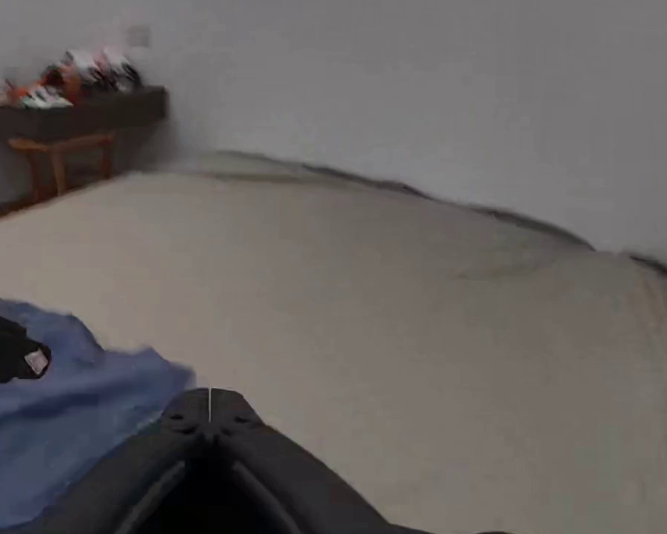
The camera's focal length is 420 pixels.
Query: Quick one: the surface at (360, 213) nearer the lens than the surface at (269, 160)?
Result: Yes
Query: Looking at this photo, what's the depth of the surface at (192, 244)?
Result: Around 87.5 cm
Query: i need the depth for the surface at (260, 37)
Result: Around 131.7 cm
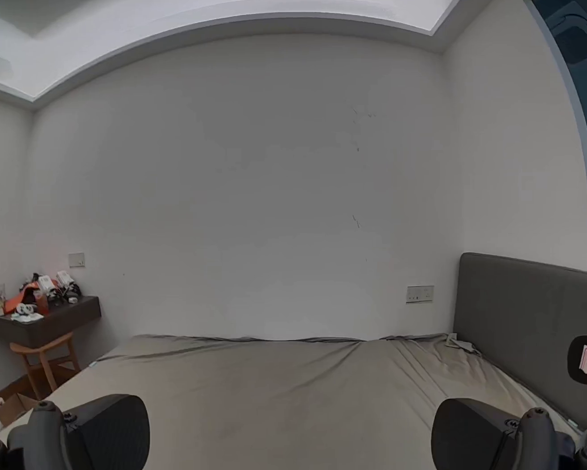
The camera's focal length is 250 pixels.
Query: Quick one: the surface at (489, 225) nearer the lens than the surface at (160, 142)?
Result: Yes
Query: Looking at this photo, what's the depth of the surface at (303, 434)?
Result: Around 58.9 cm
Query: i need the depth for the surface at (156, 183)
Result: Around 131.5 cm
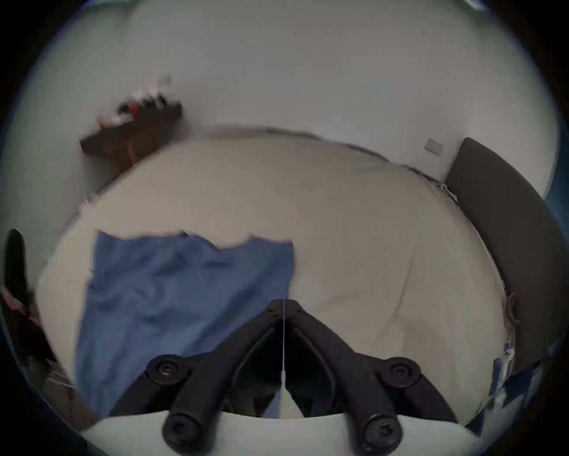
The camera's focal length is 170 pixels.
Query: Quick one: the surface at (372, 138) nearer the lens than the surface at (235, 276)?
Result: No
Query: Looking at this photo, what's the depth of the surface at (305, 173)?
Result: Around 58.0 cm
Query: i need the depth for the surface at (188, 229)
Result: Around 33.3 cm
